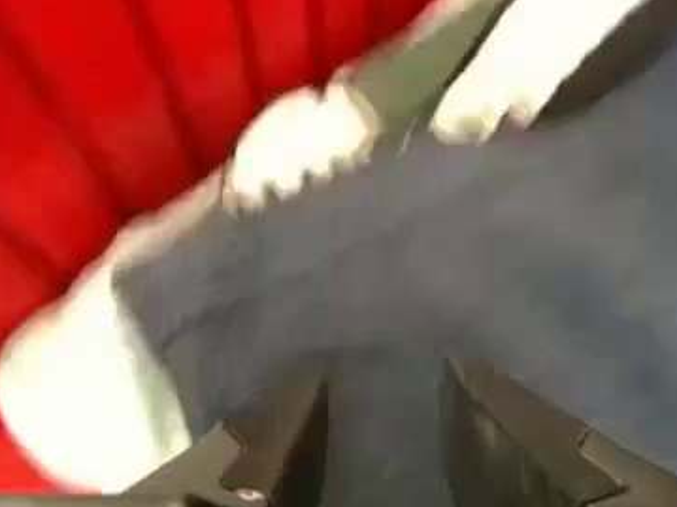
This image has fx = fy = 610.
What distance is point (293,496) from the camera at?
~6.8 centimetres
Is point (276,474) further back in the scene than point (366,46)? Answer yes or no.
no
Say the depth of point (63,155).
~16.1 centimetres
